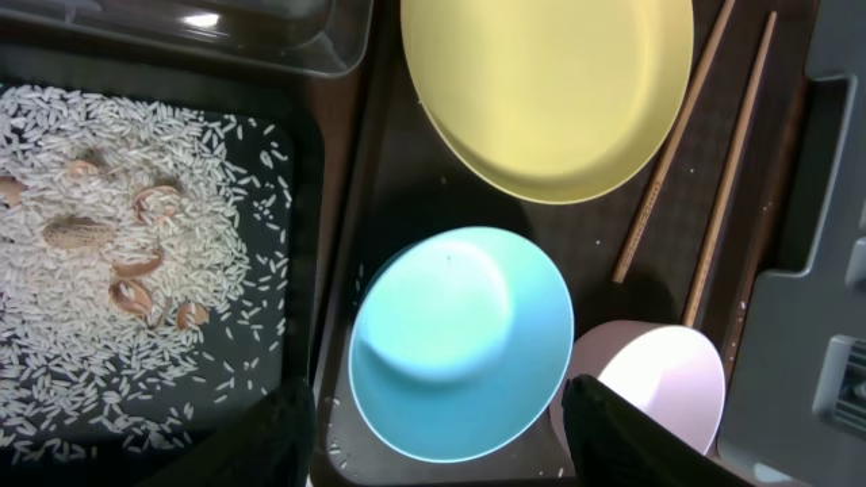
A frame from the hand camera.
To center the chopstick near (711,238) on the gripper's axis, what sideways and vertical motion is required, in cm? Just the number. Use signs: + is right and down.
20, 6
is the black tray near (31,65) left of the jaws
Yes.
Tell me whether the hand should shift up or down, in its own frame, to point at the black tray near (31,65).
up
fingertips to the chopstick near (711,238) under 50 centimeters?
Yes.
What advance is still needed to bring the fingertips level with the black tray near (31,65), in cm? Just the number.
12
